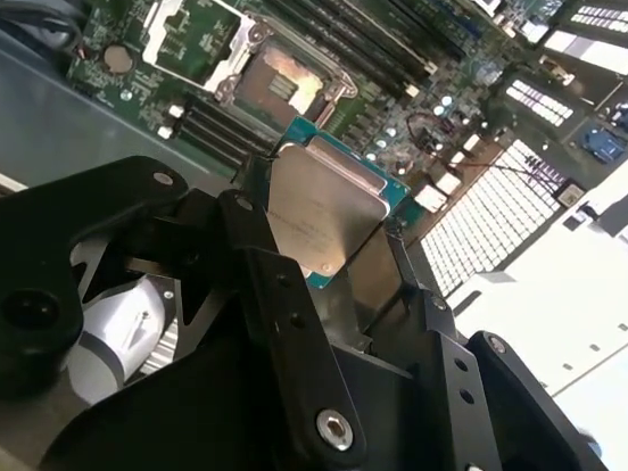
- depth from camera for the spot at column 98, row 29
(in centimetres) Round it. Just the number.
= 32
- The spot at column 234, row 143 is how far from the camera in centimetres? Round it. Just the number.
= 37
- Compare the depth of the spot at column 593, row 468 and the spot at column 369, row 49; which is closer to the camera?
= spot at column 593, row 468
- For this image, is the camera closer to the spot at column 138, row 89 or not, when compared with the spot at column 305, row 262?
= no
- camera to the spot at column 530, row 322 distance pls
(in centimetres) Round it. Just the number.
= 53
- How far would I have to move to get from the spot at column 138, row 89 to the spot at column 369, row 49 in a straight line in centimetres? Round it. Just the number.
= 18
- How far off is the spot at column 593, row 468 from the spot at column 234, row 143 in centimetres? Round it. Just the number.
= 33
